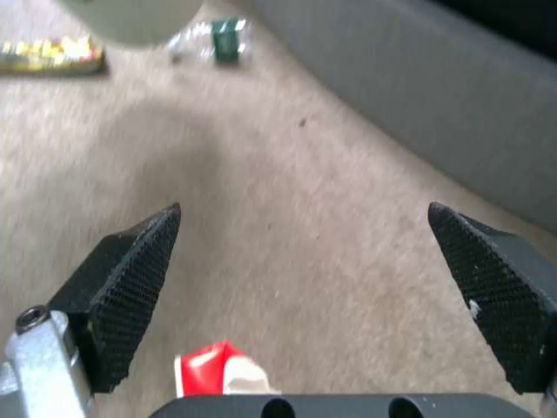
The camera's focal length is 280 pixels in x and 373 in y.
Question: camera to pixel column 521, row 41 distance pls
Report lengths in cm. Return JSON.
Answer: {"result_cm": 41.7}

Question: Can you estimate how far pixel column 281, row 204 is from pixel column 531, row 22 in cm? Return JSON.
Answer: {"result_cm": 41.4}

Question: distance from camera to pixel column 357, row 262 in cm? Return JSON.
Answer: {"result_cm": 42.7}

Question: What's the range from the camera to pixel column 216, row 271 in cm? Return JSON.
Answer: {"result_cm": 39.1}

